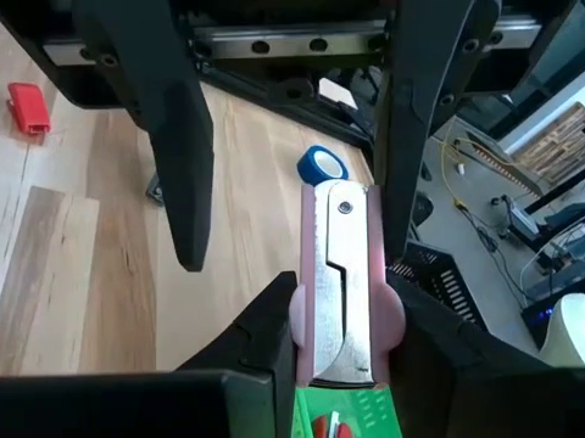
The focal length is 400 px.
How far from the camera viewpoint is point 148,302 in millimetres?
274

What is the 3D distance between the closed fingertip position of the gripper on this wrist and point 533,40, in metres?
0.101

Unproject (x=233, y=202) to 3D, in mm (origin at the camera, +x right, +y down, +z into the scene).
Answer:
(-56, -16, 384)

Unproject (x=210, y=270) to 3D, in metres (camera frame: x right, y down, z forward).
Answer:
(-0.065, 0.041, 0.319)

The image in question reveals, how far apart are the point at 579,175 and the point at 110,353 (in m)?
4.185

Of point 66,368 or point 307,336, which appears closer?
point 307,336

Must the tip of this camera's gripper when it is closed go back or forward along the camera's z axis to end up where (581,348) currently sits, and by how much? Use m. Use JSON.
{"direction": "forward", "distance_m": 0.120}

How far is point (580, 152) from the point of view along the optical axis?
3.918 metres

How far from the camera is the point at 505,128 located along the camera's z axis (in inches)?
190.68

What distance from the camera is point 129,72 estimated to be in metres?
0.105

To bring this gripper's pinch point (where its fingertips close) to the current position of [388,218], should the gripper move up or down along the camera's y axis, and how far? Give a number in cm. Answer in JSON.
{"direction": "up", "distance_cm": 1.9}

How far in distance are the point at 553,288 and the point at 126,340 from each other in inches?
128.28

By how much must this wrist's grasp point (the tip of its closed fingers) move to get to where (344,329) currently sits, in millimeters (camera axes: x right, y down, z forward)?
(-3, 5, -24)

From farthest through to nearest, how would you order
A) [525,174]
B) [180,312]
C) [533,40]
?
[525,174], [180,312], [533,40]

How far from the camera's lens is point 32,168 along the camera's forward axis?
286 mm

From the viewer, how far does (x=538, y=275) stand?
3.190m

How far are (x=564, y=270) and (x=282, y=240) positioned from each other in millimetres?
3173

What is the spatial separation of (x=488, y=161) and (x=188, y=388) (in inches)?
195.76

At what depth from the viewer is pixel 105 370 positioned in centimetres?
23.3

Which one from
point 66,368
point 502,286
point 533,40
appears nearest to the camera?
point 533,40

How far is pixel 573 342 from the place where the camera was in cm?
23.1

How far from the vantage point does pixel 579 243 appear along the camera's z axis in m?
3.109

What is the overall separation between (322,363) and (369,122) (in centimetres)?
63.0

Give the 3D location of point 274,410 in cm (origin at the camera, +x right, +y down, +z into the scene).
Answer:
(-0.3, 3.0, 6.2)

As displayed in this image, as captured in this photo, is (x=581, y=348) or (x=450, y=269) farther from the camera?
(x=450, y=269)

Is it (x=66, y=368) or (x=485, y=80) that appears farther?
(x=66, y=368)

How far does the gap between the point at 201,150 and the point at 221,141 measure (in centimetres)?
32.8
